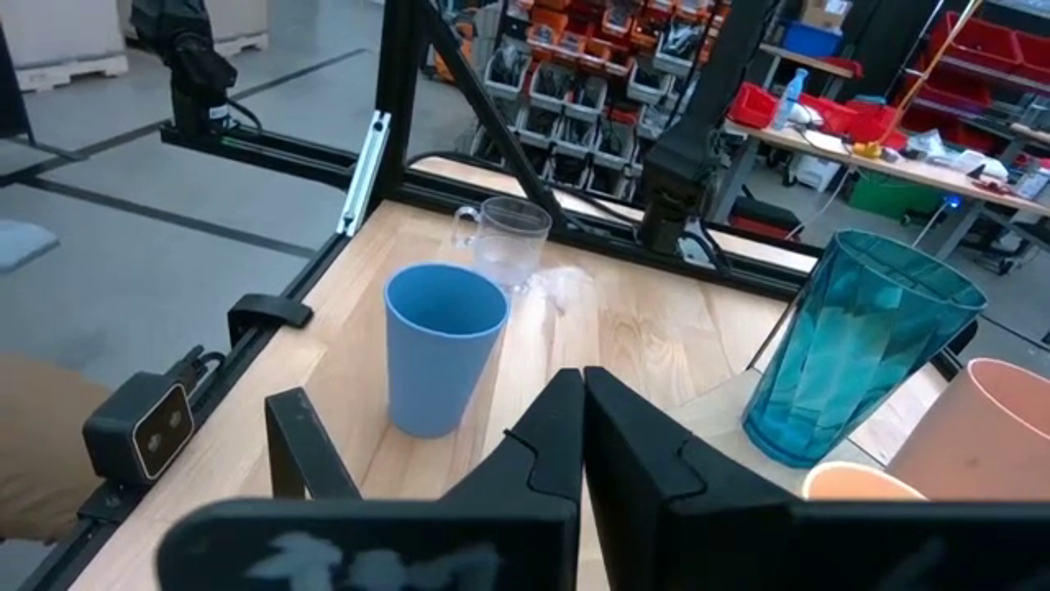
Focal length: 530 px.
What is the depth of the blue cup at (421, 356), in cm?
37.5
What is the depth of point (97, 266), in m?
1.651
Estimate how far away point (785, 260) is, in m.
0.792
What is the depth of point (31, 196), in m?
1.870
